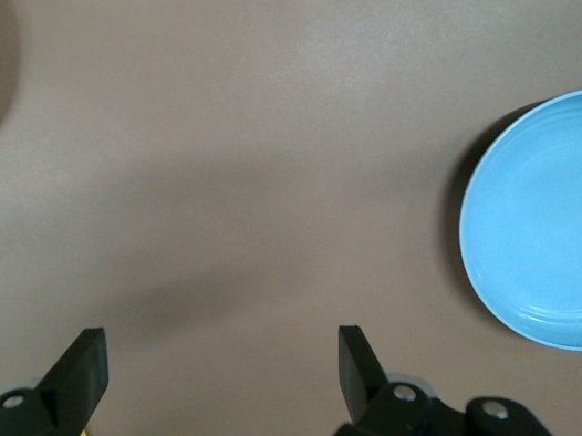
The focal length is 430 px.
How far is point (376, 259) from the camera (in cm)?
34.6
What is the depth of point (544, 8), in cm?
31.6
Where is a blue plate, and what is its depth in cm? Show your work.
Location: (532, 203)
Edges: (531, 110), (531, 339)
Span in pixels = 339 - 110 = 229 px
Actual span ~ 17.5 cm
Depth = focal length * actual span / span in pixels = 430 * 17.5 / 229 = 32.9 cm
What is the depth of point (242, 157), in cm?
34.0
